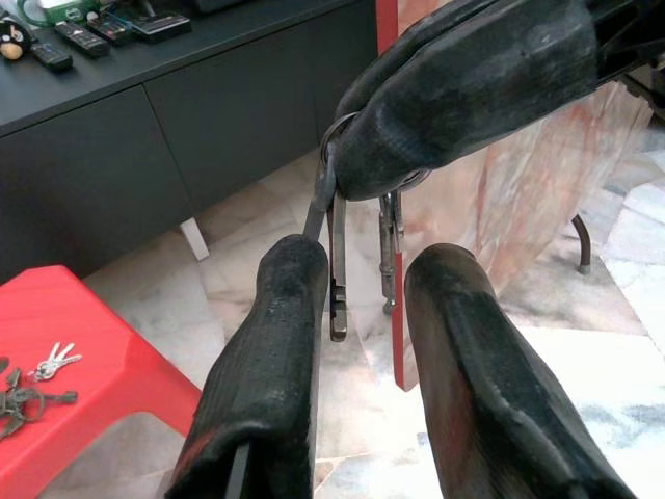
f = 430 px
> Depth order question: does the spot at (122,480) come after the spot at (562,253) going away from the camera? Return a boolean.
false
> How far from the camera would you say the spot at (89,263) is in millimeters? Tell me briefly.
878 mm.
> What is the direct line distance between the spot at (89,263) and the spot at (474,352) in millimeters? Tell me briefly.
They're about 975 mm apart.
> the spot at (578,125) vs the spot at (474,352), which is further away
Tell me briefly.
Farther: the spot at (578,125)
